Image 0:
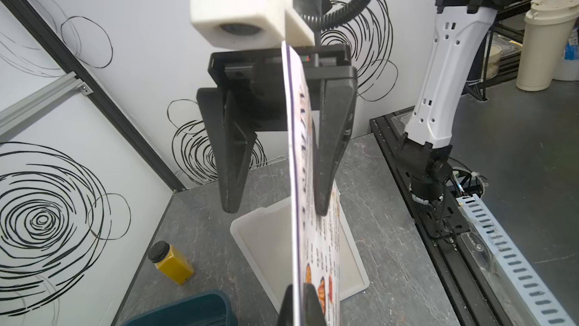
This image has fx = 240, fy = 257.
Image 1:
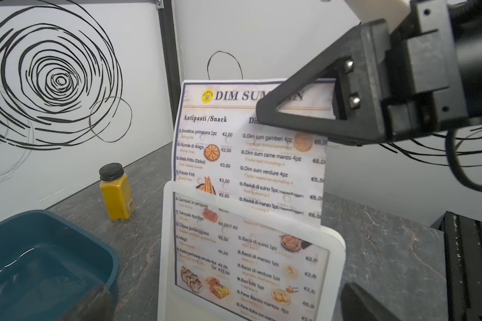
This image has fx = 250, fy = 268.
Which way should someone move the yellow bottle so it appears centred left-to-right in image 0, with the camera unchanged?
right
